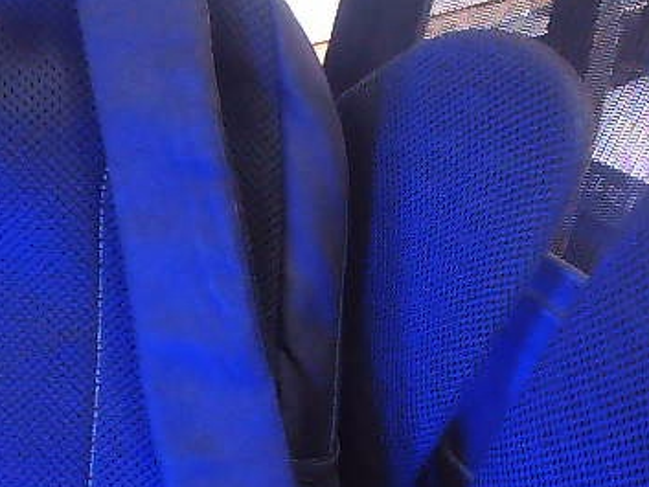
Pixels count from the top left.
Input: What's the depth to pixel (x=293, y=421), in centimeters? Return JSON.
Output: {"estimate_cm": 39.0}
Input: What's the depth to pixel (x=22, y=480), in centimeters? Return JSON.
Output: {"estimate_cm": 39.7}
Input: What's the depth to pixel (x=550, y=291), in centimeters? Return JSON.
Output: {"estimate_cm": 36.4}
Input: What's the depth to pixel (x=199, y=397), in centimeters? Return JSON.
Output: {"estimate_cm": 36.4}
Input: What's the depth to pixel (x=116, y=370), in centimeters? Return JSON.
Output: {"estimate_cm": 39.2}
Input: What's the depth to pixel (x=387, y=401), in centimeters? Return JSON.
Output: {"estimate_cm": 42.1}
